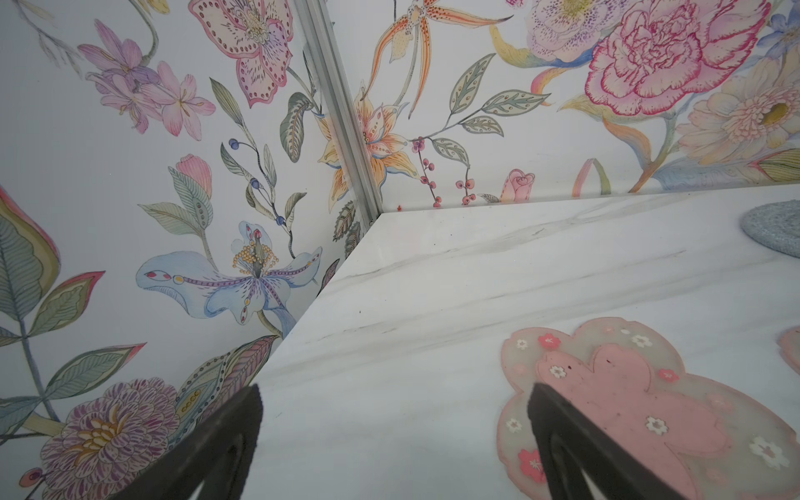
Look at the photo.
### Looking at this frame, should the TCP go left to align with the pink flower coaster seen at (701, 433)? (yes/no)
no

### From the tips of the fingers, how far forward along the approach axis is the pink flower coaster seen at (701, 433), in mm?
approx. 37 mm

